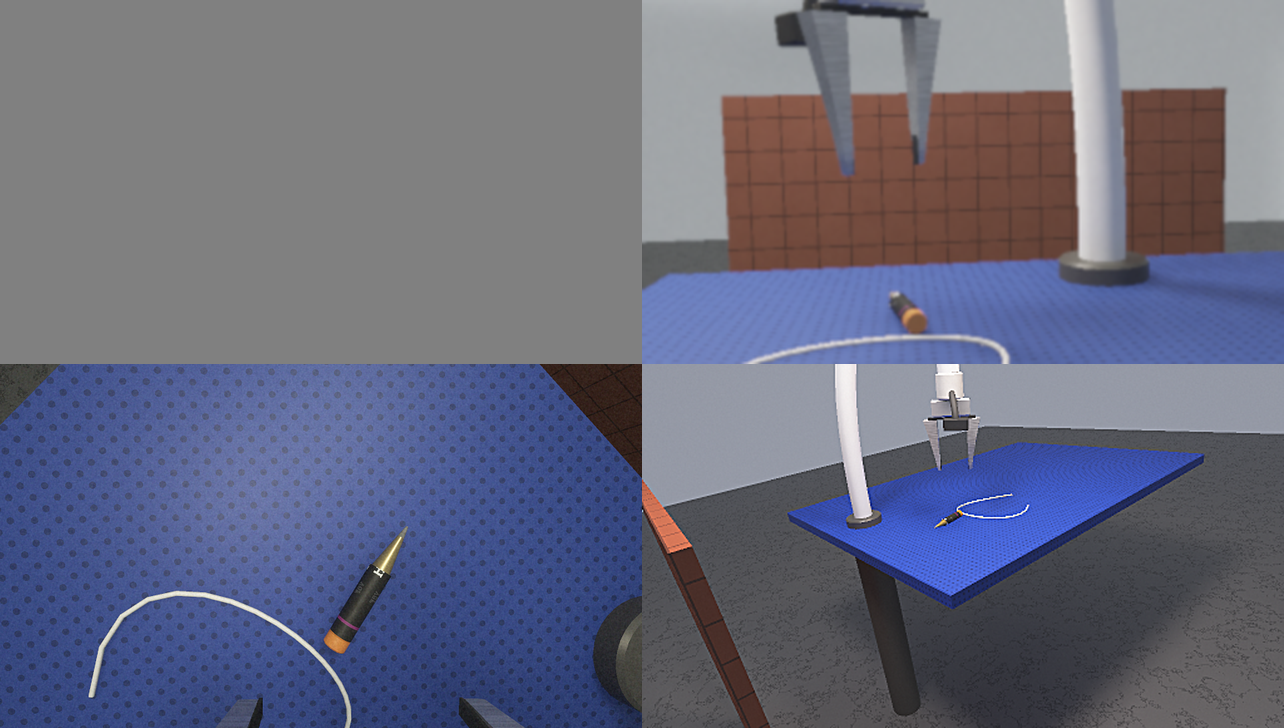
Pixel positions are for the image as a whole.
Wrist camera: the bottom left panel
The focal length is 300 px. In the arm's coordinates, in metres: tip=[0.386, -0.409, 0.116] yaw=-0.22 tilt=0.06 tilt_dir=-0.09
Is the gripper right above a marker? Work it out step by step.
Marker: pixel (363, 598)
Spot straight below the gripper: (326, 608)
Gap right in the picture: about 0.024 m
Gap up in the picture: about 0.012 m
Picture right, in the arm's axes = (cos(yaw), sin(yaw)) = (cos(-0.22), sin(-0.22)) = (0.976, -0.218)
Picture up, in the arm's axes = (-sin(yaw), cos(yaw)) = (0.218, 0.976)
Move = gap right * picture right + gap up * picture up = 0.024 * (0.976, -0.218) + 0.012 * (0.218, 0.976) = (0.026, 0.006) m
Goal = tip + move = (0.386, -0.409) + (0.026, 0.006) = (0.412, -0.403) m
Distance to move = sqrt(0.026^2 + 0.006^2) = 0.027 m
Lined up (within 0.02 m)? 0.027 >= 0.02, so no
